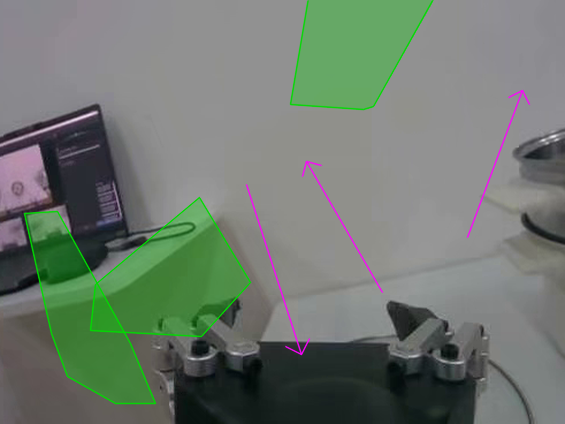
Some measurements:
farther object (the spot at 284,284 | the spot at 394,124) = spot at 284,284
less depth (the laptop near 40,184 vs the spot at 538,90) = spot at 538,90
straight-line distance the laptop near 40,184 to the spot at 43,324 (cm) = 34.0
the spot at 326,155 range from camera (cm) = 68.4
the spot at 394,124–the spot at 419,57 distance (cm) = 11.4
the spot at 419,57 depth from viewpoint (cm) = 61.8
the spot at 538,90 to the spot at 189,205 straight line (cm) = 65.0
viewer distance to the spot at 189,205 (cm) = 76.5
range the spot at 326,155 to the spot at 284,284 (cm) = 26.4
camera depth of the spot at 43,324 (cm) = 90.2
